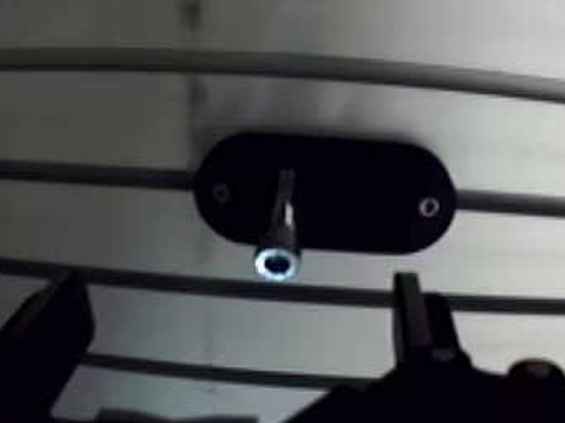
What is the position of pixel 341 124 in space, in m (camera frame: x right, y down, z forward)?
(0.023, -0.034, 0.246)

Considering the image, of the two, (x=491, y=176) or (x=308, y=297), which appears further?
(x=308, y=297)

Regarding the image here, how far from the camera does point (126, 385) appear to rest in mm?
311

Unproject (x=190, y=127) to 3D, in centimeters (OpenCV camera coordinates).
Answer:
(-3.7, -3.4, 25.2)

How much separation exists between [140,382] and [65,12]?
0.182 metres

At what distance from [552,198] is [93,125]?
19.9 centimetres

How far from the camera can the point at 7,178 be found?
0.270m

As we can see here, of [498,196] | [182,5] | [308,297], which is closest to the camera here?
[182,5]

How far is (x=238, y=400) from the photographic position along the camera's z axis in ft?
1.007

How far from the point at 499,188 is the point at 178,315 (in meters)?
0.155

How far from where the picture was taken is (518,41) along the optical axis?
224 mm

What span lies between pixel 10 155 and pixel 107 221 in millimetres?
54

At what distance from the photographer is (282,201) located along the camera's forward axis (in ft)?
0.751

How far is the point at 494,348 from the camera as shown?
28.2cm

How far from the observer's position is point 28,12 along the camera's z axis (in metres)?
0.237

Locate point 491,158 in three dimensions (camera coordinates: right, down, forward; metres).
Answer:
(0.084, -0.022, 0.246)

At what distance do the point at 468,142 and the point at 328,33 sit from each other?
71mm

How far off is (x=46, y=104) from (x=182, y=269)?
3.69 inches

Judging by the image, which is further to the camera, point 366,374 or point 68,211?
point 366,374

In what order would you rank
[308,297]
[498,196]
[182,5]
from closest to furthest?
1. [182,5]
2. [498,196]
3. [308,297]

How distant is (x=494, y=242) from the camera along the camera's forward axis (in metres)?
0.261

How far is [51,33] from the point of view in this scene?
23.9 centimetres

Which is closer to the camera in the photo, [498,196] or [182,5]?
[182,5]
